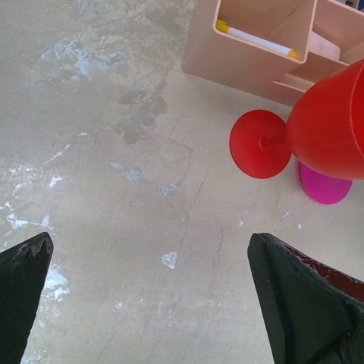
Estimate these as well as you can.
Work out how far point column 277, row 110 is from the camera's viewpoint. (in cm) 36.1 centimetres from the camera.
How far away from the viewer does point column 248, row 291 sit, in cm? 34.6 centimetres, roughly.
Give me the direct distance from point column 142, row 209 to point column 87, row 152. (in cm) Roughly 7.5 centimetres.
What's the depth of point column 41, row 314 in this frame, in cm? Around 28.9 centimetres.
